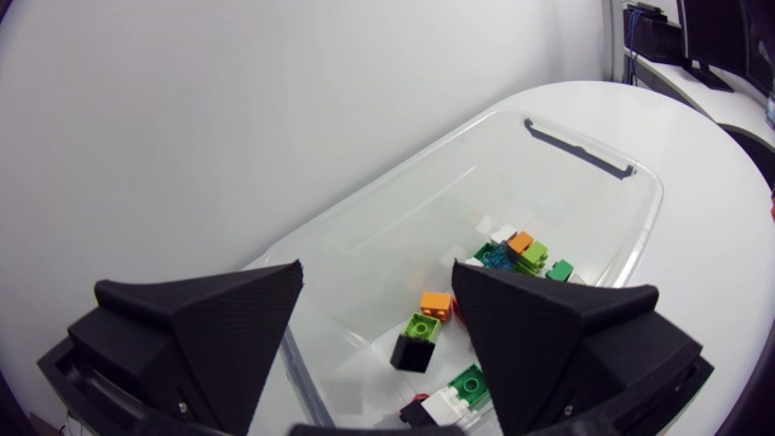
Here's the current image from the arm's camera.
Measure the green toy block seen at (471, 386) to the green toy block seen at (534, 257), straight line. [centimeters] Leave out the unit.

15.9

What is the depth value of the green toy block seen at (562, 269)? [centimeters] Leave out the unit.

24.5

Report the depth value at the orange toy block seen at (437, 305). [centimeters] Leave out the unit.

27.1

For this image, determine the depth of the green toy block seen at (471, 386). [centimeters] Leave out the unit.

18.8

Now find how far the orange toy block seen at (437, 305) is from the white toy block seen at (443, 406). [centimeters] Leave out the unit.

11.8

